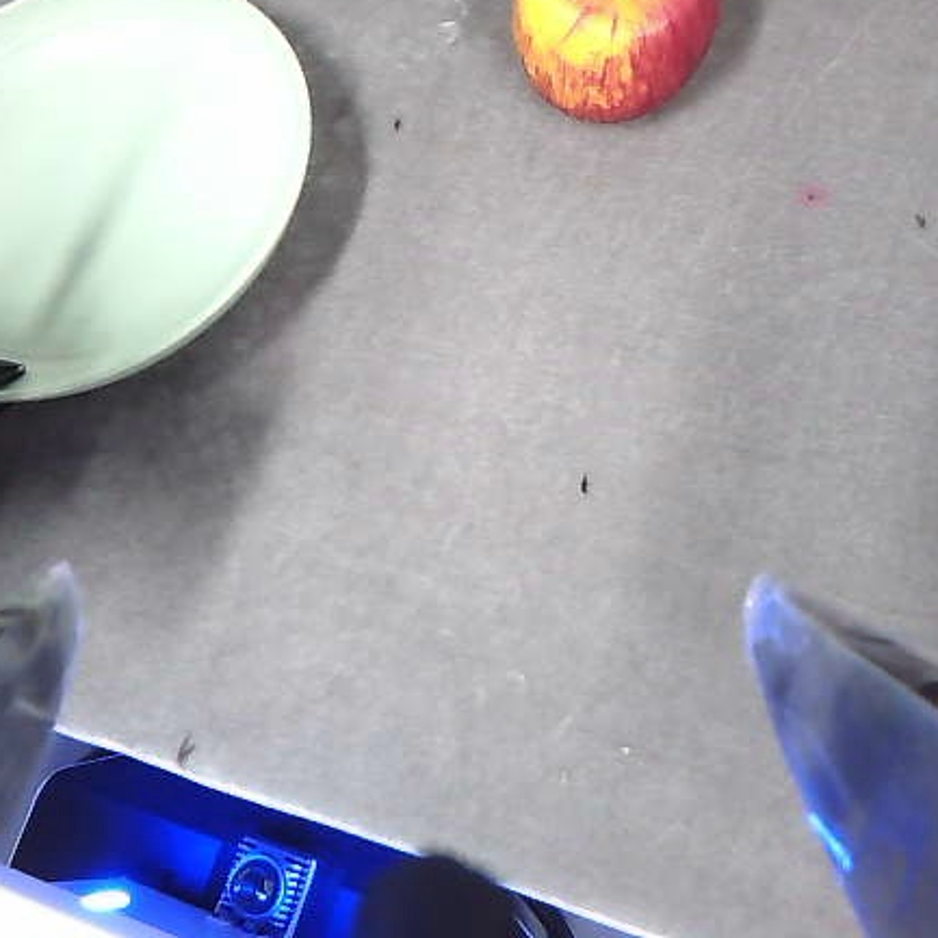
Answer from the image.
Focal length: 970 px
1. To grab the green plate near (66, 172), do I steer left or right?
left
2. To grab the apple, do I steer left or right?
right
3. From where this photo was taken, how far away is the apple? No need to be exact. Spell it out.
thirty-two centimetres
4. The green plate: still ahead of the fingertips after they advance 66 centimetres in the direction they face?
no
